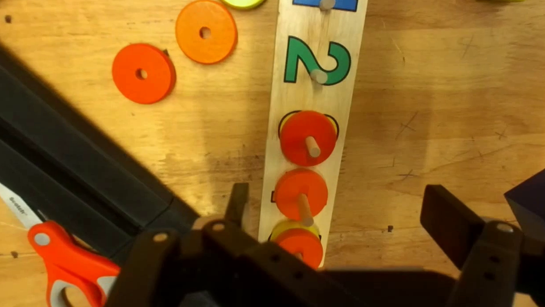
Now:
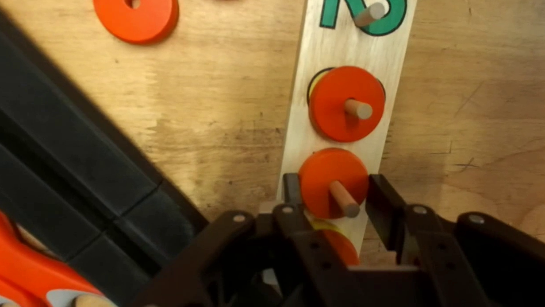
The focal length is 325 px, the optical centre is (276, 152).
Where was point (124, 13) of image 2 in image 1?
[136, 83]
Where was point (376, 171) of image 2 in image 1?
[335, 183]
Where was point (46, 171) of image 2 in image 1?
[90, 197]
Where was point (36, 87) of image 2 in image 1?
[79, 143]
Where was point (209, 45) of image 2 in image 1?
[200, 98]
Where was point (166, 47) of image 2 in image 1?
[169, 102]
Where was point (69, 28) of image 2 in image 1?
[96, 93]
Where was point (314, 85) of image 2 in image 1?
[283, 124]
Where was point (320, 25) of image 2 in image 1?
[285, 80]
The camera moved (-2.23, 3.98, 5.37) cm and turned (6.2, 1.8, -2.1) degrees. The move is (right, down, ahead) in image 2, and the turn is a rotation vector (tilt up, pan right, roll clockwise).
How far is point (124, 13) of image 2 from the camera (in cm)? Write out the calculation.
In image 1: (136, 83)
Lens distortion: small
With the camera's turn undone = (136, 83) rotated by (-6.2, -1.8, 2.1) degrees = (128, 113)
Shift in y = 113 - 13 = 100 px
Pixels from centre = 113 - 152 = -39 px
Depth = (focal length * move down - pixels from centre * move ahead) / shift = (325 * 3.98 - (-39) * 5.37) / 100 = (1293.5 - (-209.43)) / 100 = 1502.93 / 100 = 15.0 cm
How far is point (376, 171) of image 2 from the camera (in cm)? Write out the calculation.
In image 1: (335, 183)
Lens distortion: small
With the camera's turn undone = (335, 183) rotated by (-6.2, -1.8, 2.1) degrees = (324, 221)
Shift in x = 324 - 376 = -52 px
Pixels from centre = 324 - 276 = 48 px
Depth = (focal length * move right - pixels from centre * move ahead) / shift = (325 * (-2.23) - 48 * 5.37) / (-52) = (-724.75 - 257.76) / (-52) = -982.51 / (-52) = 18.9 cm
